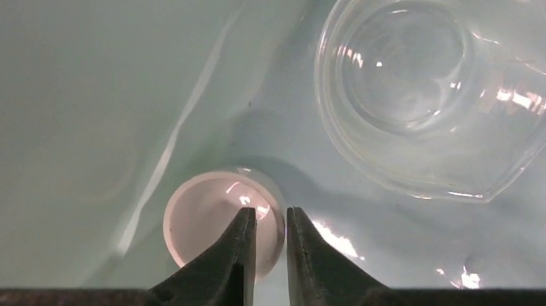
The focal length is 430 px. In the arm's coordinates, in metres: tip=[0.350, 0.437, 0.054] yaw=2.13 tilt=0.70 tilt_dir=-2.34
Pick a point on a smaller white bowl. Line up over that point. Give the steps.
Smaller white bowl: at (223, 191)
Going straight down, the gripper lands at: (280, 200)
Offset right in the picture: about -0.021 m
Offset up in the picture: about 0.005 m
Picture right, in the arm's axes = (cos(yaw), sin(yaw)) = (cos(2.13), sin(2.13)) = (-0.531, 0.848)
Picture up, in the arm's axes = (-sin(yaw), cos(yaw)) = (-0.848, -0.531)
Move = offset right * picture right + offset up * picture up = -0.021 * (-0.531, 0.848) + 0.005 * (-0.848, -0.531) = (0.007, -0.020) m
Target = tip + move = (0.350, 0.437) + (0.007, -0.020) = (0.357, 0.417) m
Length of the move = sqrt(0.007^2 + (-0.020)^2) = 0.021 m
Lined up before the move (within 0.02 m)? 0.021 >= 0.02, so no
